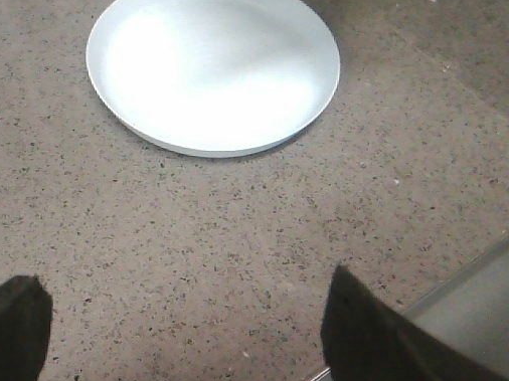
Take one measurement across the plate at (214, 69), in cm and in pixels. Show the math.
True size ≈ 17.9 cm
Edge pixels: (88, 69), (339, 69)
Size in pixels = 339 - 88 = 251 px
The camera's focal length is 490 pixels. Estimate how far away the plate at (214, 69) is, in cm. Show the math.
Distance from the camera = focal length * true size / size in pixels = 490 * 17.9 / 251 = 34.9 cm
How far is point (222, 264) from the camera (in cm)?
29.2
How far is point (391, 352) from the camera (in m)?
0.085
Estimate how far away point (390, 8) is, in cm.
42.4
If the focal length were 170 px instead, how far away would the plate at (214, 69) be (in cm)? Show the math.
Distance from the camera = focal length * true size / size in pixels = 170 * 17.9 / 251 = 12.1 cm
